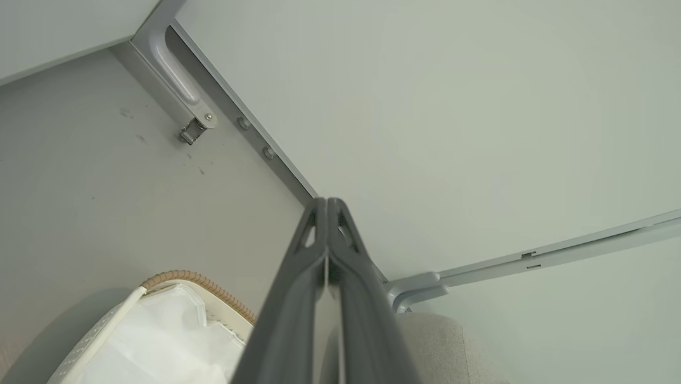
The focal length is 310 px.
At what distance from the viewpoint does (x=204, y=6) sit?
0.57 m

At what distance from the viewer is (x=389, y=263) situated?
0.94 metres

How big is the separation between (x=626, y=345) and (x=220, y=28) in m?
1.46

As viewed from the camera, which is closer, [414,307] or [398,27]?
[398,27]

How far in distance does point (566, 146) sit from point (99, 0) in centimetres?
82.1

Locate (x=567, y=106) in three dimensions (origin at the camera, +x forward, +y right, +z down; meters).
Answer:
(0.597, 0.428, -0.160)

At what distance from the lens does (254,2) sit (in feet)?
1.84

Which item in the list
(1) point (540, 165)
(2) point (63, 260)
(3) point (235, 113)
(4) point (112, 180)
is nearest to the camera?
(2) point (63, 260)

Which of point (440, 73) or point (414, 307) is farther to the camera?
point (414, 307)

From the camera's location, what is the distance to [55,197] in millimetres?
392

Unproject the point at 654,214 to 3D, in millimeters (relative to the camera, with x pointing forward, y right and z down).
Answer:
(711, 710, 50)

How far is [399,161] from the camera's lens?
0.72m

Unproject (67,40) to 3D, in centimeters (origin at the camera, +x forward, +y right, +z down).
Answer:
(35.8, -35.3, -19.7)

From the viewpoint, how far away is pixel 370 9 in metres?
0.54

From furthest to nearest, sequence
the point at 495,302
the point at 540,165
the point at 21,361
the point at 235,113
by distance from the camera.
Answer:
the point at 495,302
the point at 235,113
the point at 540,165
the point at 21,361

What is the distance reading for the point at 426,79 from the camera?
60.4cm

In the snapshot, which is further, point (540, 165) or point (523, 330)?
point (523, 330)

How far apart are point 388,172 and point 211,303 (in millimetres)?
490

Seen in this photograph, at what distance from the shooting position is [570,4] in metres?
0.49

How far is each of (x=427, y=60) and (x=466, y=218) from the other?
1.339ft

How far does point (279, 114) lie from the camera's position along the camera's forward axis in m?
0.69

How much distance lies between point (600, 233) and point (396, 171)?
52.0 centimetres

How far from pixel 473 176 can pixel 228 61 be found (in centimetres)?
60.0
